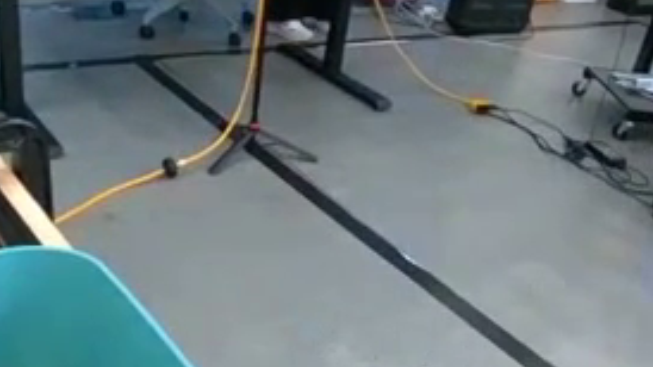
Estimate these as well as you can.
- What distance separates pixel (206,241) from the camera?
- 218.2 centimetres
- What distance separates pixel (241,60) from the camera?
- 359.5 centimetres
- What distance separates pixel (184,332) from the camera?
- 180.3 centimetres
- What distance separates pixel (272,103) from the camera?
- 318.5 centimetres
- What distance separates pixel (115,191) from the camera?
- 235.4 centimetres
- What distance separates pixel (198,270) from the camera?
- 205.2 centimetres
